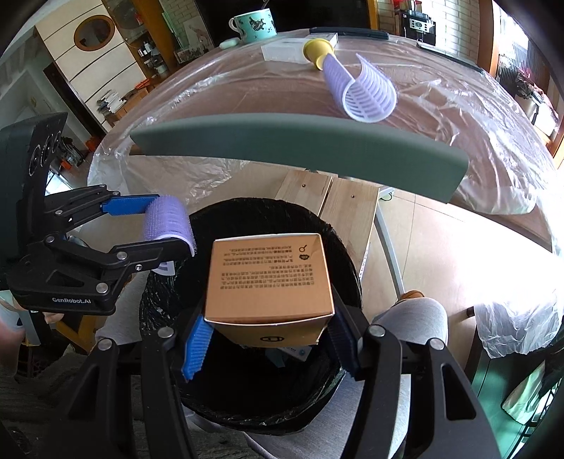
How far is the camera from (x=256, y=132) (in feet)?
0.415

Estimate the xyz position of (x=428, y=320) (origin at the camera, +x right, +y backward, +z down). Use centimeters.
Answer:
(20.1, -20.8, 10.6)

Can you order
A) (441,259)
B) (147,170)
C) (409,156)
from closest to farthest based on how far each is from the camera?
(409,156)
(147,170)
(441,259)

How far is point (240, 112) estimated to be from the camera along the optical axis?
6.50 inches

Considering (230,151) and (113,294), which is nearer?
(113,294)

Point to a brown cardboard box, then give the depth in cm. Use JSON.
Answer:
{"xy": [269, 279], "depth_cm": 9.5}

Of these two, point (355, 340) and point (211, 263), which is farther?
point (211, 263)

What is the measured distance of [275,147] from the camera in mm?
132

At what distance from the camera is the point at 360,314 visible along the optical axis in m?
0.083

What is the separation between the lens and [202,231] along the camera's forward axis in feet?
0.857

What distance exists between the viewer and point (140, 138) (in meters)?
0.179

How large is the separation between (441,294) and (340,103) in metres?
0.957

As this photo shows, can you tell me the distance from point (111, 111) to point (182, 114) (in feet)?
7.744

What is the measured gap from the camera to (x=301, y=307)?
86mm

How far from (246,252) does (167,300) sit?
19.4cm

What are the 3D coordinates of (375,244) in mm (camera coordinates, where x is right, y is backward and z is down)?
(446, -860, 33)

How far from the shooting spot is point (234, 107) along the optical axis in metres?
0.172

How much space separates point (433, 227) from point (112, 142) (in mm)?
1185

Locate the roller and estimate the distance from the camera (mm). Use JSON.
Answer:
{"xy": [168, 219], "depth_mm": 151}
